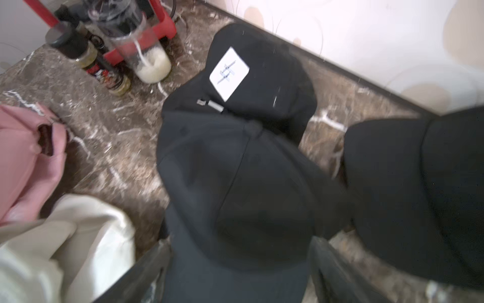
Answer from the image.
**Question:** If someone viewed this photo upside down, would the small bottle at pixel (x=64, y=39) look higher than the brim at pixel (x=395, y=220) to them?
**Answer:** no

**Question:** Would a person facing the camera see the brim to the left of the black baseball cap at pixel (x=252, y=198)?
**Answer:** yes

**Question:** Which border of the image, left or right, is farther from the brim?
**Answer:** left

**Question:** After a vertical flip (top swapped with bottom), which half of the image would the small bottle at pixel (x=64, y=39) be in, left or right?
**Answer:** left

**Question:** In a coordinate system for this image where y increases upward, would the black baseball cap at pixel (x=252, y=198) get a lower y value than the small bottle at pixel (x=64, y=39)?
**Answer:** yes

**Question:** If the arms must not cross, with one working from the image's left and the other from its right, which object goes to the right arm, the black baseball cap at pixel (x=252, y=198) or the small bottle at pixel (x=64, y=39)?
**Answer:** the black baseball cap

